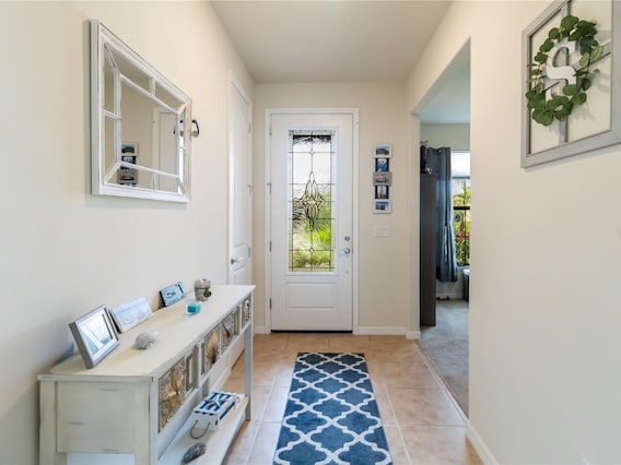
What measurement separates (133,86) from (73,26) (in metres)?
0.33

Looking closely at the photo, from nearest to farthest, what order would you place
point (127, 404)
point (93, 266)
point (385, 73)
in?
point (127, 404) < point (93, 266) < point (385, 73)

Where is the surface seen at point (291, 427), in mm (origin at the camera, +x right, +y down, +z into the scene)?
(-114, 1164, 2040)

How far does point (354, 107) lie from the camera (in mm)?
3651

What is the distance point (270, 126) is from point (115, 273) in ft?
8.99

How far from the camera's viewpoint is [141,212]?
1.47 meters

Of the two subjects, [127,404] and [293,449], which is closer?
[127,404]

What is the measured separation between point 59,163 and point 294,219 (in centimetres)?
277

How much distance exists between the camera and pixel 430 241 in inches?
157

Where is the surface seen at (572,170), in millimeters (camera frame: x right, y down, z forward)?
(867, -205, 1142)

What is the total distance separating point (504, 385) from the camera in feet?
5.20

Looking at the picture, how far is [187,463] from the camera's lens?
147 centimetres

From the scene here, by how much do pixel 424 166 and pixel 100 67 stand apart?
3734mm

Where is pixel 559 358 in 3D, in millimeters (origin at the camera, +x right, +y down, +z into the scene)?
(874, 443, 1211)

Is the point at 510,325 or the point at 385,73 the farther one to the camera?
the point at 385,73

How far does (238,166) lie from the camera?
3.05m

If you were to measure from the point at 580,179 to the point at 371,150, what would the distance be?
8.72ft

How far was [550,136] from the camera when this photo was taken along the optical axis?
4.13 ft

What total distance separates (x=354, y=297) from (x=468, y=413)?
69.5 inches

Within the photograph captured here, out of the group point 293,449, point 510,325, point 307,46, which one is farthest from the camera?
point 307,46

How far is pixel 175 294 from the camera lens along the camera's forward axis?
1.72 meters

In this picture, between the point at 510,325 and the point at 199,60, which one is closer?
the point at 510,325

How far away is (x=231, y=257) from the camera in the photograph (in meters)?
2.76
